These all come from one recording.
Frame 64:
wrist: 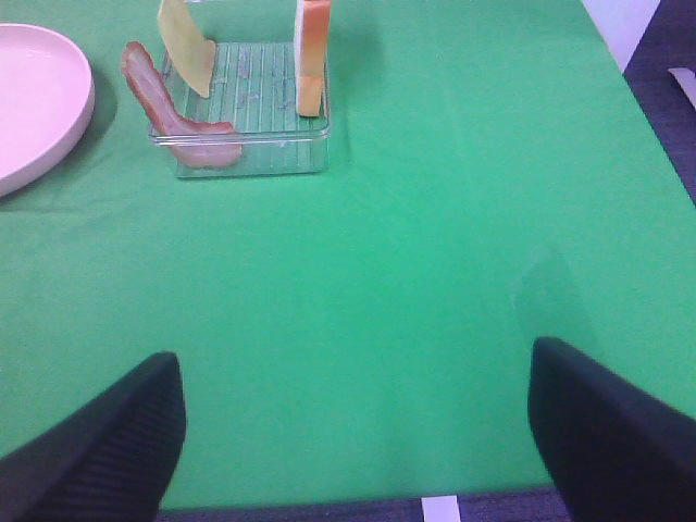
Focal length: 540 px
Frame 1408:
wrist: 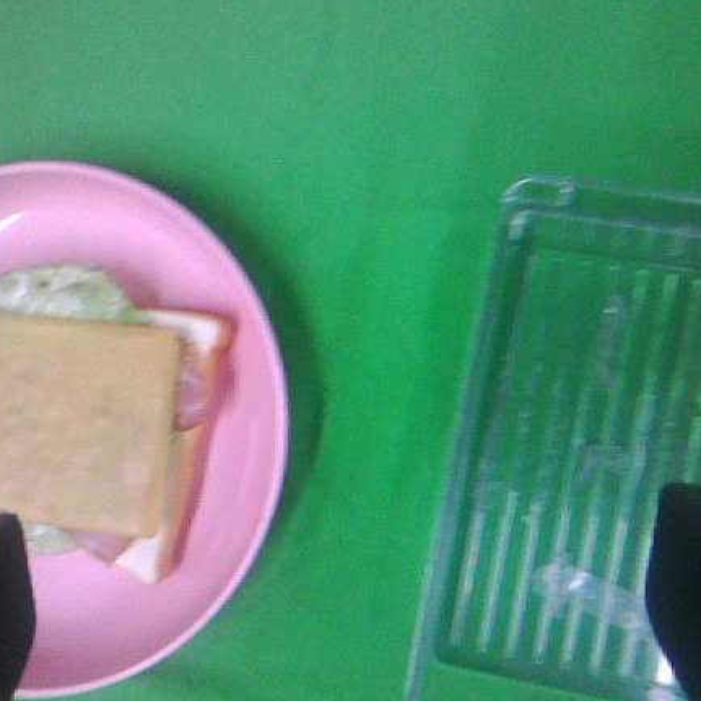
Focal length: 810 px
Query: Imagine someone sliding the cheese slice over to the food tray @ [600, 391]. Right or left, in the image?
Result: Right
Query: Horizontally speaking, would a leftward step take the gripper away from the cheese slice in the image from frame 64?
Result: No
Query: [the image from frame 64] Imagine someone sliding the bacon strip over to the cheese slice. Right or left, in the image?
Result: Right
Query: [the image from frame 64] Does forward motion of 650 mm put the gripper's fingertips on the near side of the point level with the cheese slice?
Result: No
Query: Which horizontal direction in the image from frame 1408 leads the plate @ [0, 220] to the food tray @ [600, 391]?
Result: Right
